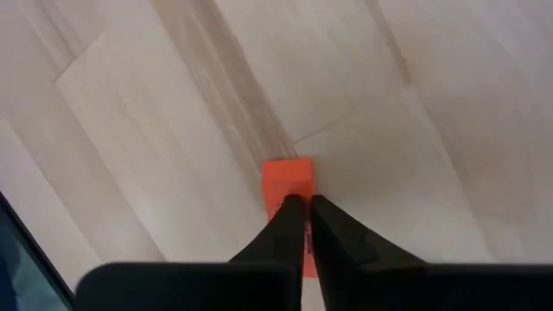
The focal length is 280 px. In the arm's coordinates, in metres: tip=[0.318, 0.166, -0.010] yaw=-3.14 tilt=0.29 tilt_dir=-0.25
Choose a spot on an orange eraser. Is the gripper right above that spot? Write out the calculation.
Orange eraser: at (289, 176)
Spot straight below the gripper: (305, 202)
Gap right in the picture ≈ -0.006 m
Gap up in the picture ≈ 0.013 m
Picture right, in the arm's axes = (cos(yaw), sin(yaw)) = (cos(-3.14), sin(-3.14)) = (-1.000, -0.002)
Picture up, in the arm's axes = (-sin(yaw), cos(yaw)) = (0.002, -1.000)
Move = gap right × picture right + gap up × picture up = -0.006 × (-1.000, -0.002) + 0.013 × (0.002, -1.000) = (0.006, -0.013) m
Target = tip + move = (0.318, 0.166) + (0.006, -0.013) = (0.324, 0.153) m
Distance to move = √(0.006² + (-0.013)²) = 0.014 m
Lined up (within 0.02 m)? 0.014 < 0.02, so yes
